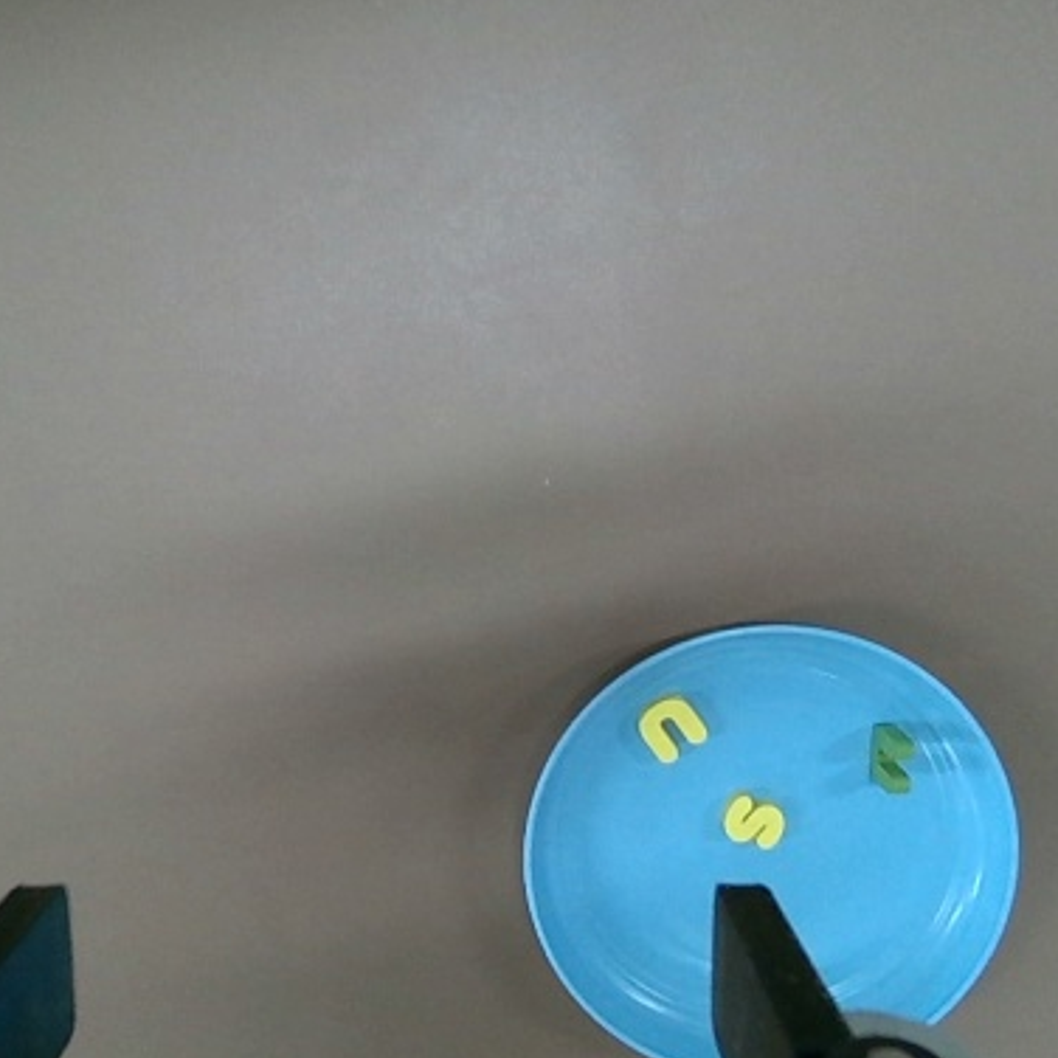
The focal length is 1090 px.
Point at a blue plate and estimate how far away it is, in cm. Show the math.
Location: (789, 758)
Edge pixels: (529, 903), (1005, 778)
Apparent size = √((1005 - 529)² + (903 - 778)²) = 492 px
Real size ≈ 19.6 cm
Depth = focal length · real size / apparent size = 1090 · 19.6 / 492 = 43.4 cm
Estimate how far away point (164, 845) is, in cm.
47.5
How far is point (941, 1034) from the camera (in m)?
0.467
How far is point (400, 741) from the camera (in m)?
0.462
